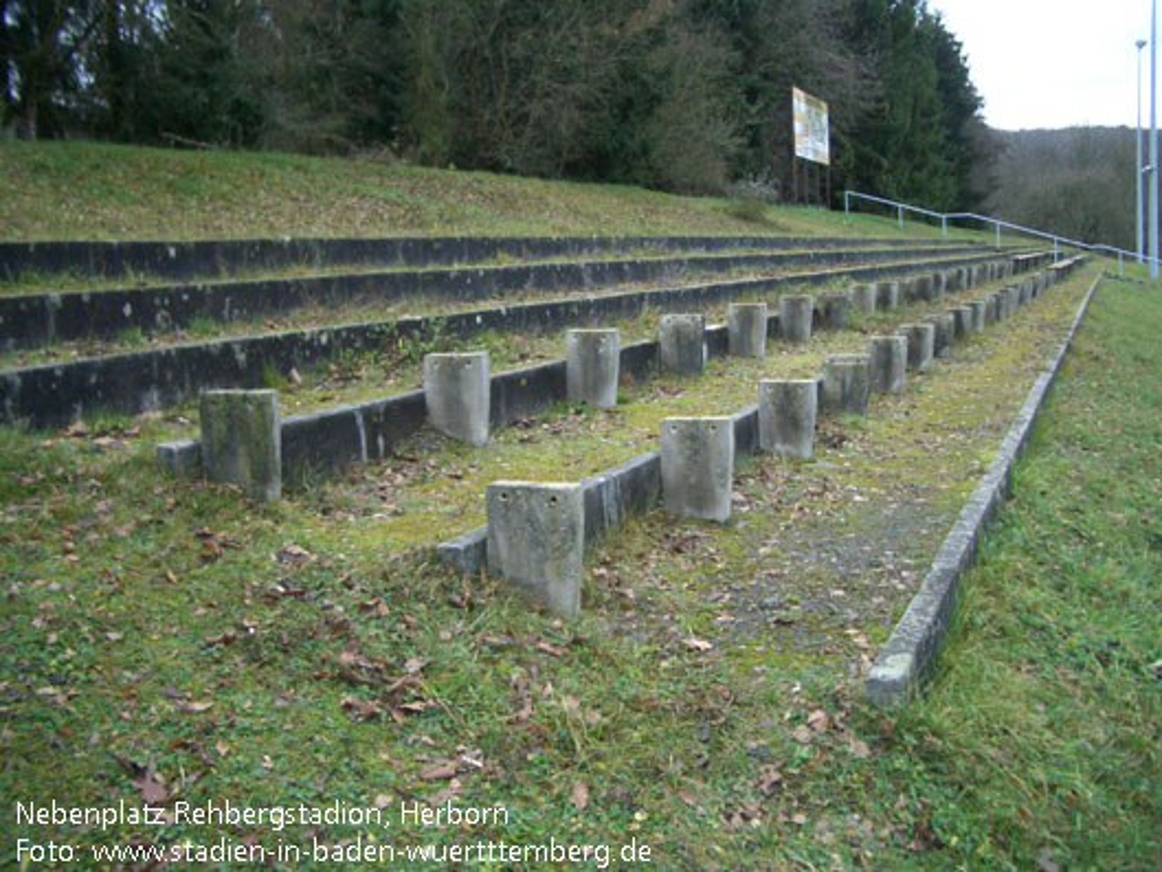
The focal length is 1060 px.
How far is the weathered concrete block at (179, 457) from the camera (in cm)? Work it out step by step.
Opposite edges: (157, 457), (202, 457)
Real span: about 19.9 cm
Span in the image = 202 - 157 = 45 px
Depth = focal length * real span / span in the image = 1060 * 19.9 / 45 = 468.8 cm
